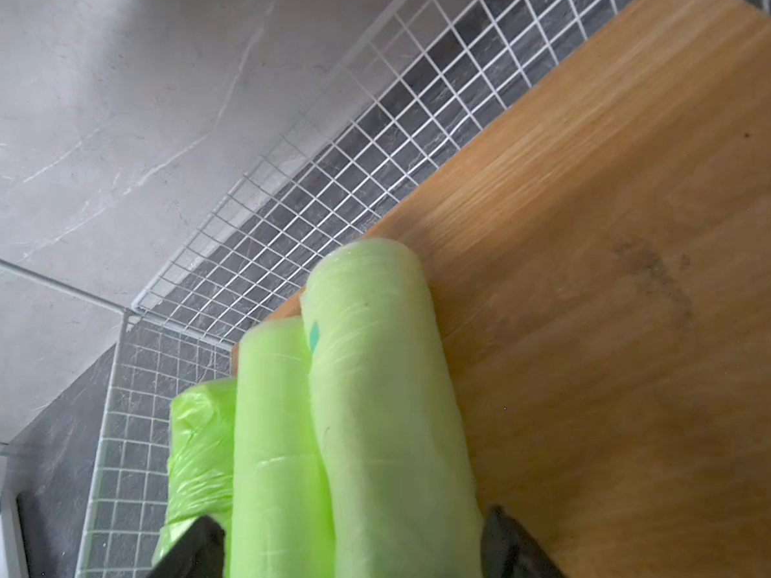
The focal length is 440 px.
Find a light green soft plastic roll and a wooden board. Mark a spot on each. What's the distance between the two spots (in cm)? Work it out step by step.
Light green soft plastic roll: pixel (389, 429), depth ≈ 12.7 cm
Wooden board: pixel (709, 243), depth ≈ 12.6 cm
Gap in the image plane ≈ 10.5 cm
Depth gap = 12.7 - 12.6 = 0.1 cm
Straight-line distance = √(gap in the image plane² + depth gap²) = √(10.5² + 0.1²) = 10.5 cm
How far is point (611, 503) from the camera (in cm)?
12.2
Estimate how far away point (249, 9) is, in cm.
26.6
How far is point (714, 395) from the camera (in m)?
0.114
